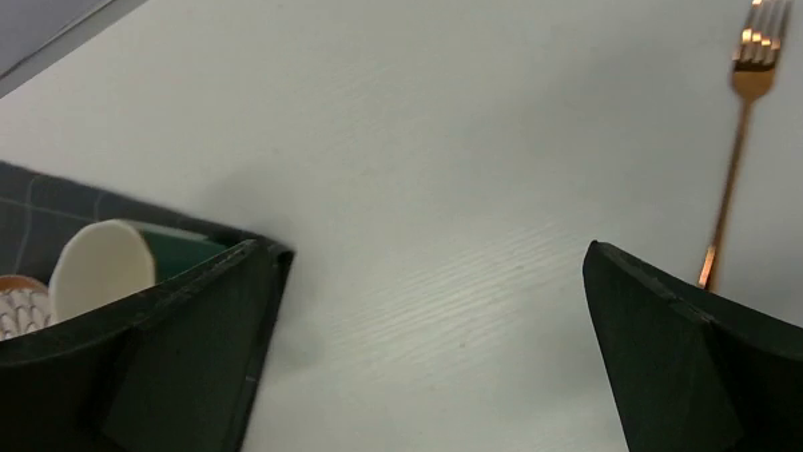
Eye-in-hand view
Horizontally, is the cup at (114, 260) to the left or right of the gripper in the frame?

Left

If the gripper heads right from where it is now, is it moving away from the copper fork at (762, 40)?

No

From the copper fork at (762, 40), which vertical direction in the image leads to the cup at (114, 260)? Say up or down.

Down

